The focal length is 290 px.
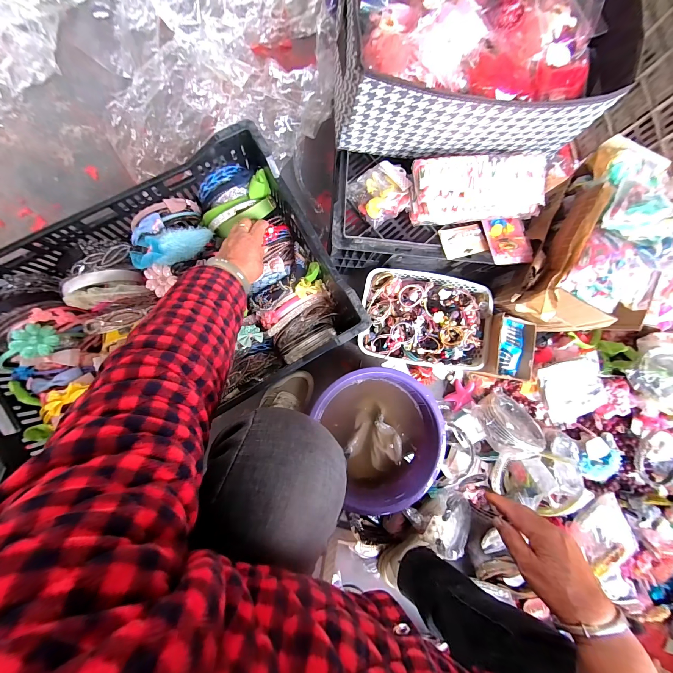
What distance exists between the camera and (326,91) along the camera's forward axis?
66.0cm

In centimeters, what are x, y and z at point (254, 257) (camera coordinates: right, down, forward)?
(-13.3, -12.7, 46.6)

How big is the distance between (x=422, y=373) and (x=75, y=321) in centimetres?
71.2

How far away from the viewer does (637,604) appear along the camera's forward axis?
66.1cm

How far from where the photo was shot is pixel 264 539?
0.221 meters

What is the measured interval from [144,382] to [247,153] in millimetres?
482

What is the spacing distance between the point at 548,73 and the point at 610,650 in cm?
66.9

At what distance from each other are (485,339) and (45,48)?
3.680ft

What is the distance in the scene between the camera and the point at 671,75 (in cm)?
59.9

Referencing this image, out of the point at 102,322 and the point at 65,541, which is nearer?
the point at 65,541

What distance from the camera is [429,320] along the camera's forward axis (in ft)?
2.064

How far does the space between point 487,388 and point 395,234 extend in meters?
0.435

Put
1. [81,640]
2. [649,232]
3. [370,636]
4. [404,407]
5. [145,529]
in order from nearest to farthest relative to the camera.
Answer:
1. [81,640]
2. [145,529]
3. [370,636]
4. [649,232]
5. [404,407]

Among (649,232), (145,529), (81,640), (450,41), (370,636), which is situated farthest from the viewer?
(649,232)

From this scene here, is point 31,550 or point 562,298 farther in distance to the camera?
point 562,298

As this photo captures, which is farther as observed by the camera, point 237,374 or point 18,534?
point 237,374

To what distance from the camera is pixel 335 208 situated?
547mm

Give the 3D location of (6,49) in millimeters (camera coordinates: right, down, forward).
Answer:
(-660, -575, 578)

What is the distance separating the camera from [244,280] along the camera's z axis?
1.499 feet

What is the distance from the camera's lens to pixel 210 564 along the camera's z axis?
0.153m

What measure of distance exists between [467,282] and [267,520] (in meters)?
0.639

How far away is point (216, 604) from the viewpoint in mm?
133

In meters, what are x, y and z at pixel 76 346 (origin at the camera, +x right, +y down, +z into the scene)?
(-0.465, 0.018, 0.517)
